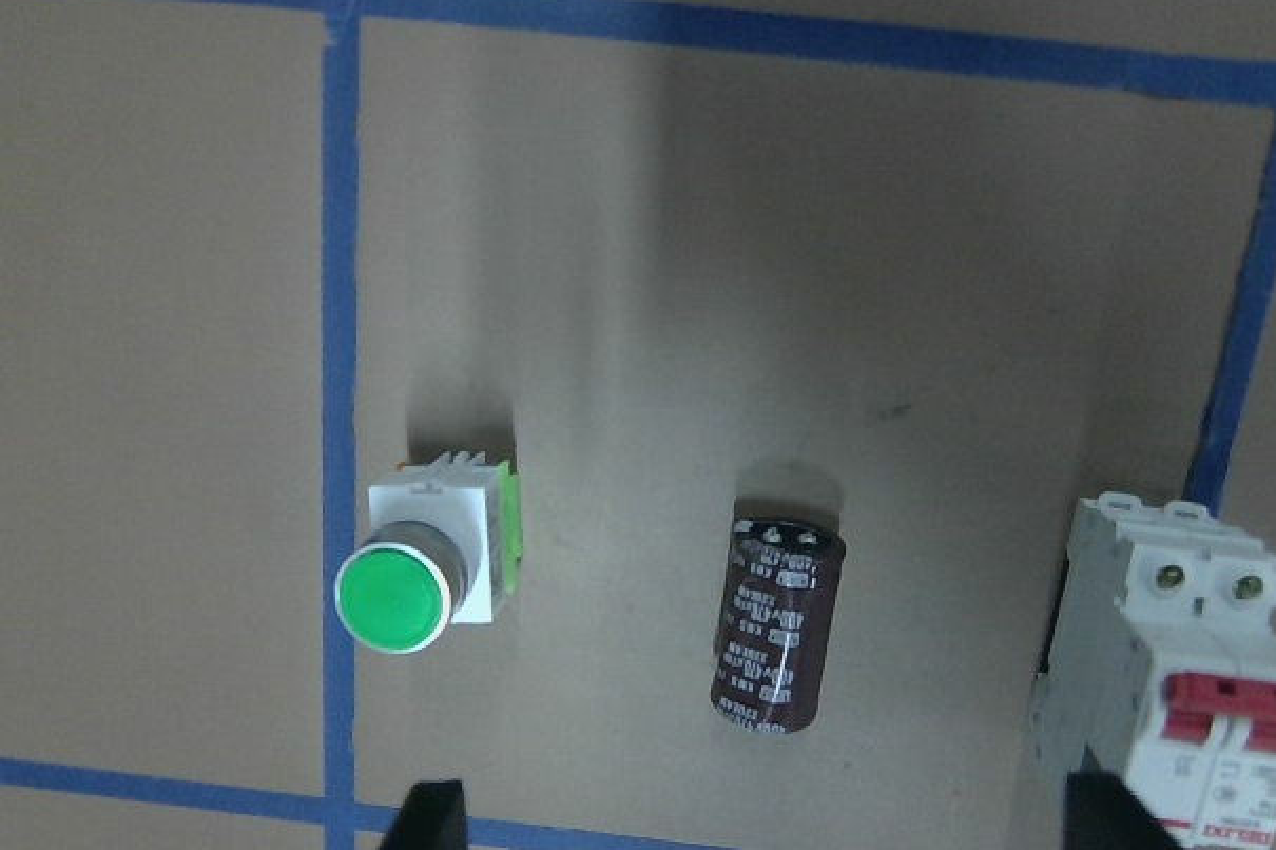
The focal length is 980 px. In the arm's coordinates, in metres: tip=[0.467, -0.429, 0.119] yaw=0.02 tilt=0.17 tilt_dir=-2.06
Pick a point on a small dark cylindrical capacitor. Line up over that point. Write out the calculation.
Small dark cylindrical capacitor: pixel (785, 562)
Where the gripper would land: (759, 577)
Offset right in the picture ~ 0.006 m
Offset up in the picture ~ 0.005 m
Picture right, in the arm's axes = (cos(yaw), sin(yaw)) = (cos(0.02), sin(0.02)) = (1.000, 0.020)
Picture up, in the arm's axes = (-sin(yaw), cos(yaw)) = (-0.020, 1.000)
Move = offset right * picture right + offset up * picture up = 0.006 * (1.000, 0.020) + 0.005 * (-0.020, 1.000) = (0.006, 0.005) m
Target = tip + move = (0.467, -0.429) + (0.006, 0.005) = (0.473, -0.424) m
Length of the move = sqrt(0.006**2 + 0.005**2) = 0.008 m
Lined up already (within 0.02 m)? 0.008 < 0.02, so yes
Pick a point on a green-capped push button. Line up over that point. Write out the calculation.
Green-capped push button: pixel (391, 597)
Where the gripper would land: (759, 577)
Offset right in the picture ~ -0.085 m
Offset up in the picture ~ 0.007 m (measured parallel to the ground, though from here the point appears below the landing spot)
Picture right, in the arm's axes = (cos(yaw), sin(yaw)) = (cos(0.02), sin(0.02)) = (1.000, 0.020)
Picture up, in the arm's axes = (-sin(yaw), cos(yaw)) = (-0.020, 1.000)
Move = offset right * picture right + offset up * picture up = -0.085 * (1.000, 0.020) + 0.007 * (-0.020, 1.000) = (-0.085, 0.005) m
Target = tip + move = (0.467, -0.429) + (-0.085, 0.005) = (0.382, -0.424) m
Length of the move = sqrt((-0.085)**2 + 0.005**2) = 0.085 m
Lined up already (within 0.02 m)? 0.085 >= 0.02, so no
